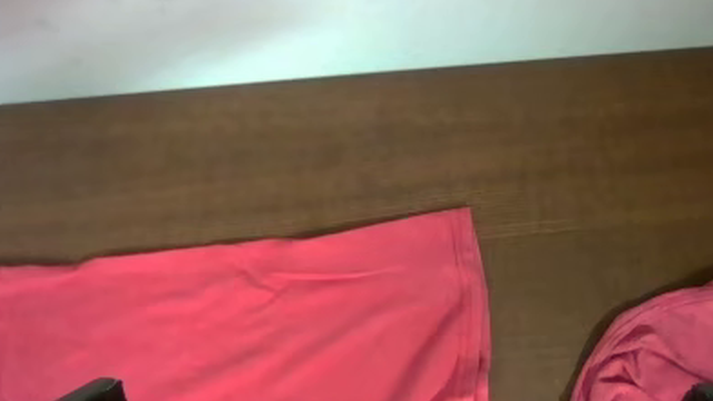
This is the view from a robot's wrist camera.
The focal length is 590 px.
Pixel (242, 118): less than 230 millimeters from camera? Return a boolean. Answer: false
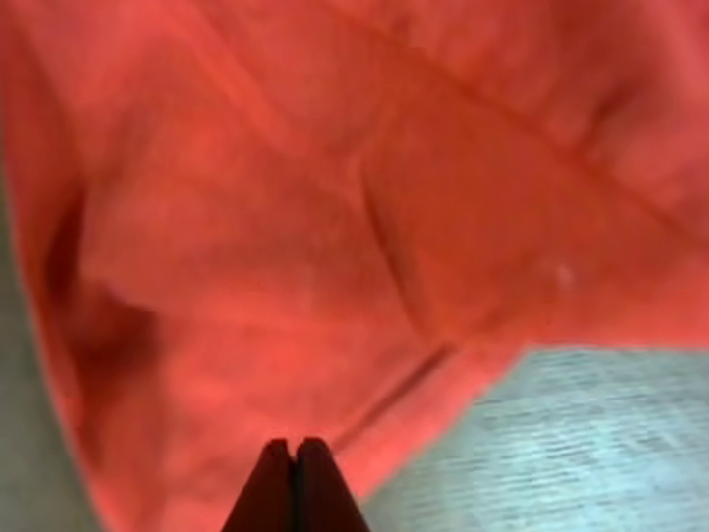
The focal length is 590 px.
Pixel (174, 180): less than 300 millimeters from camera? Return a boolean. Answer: true
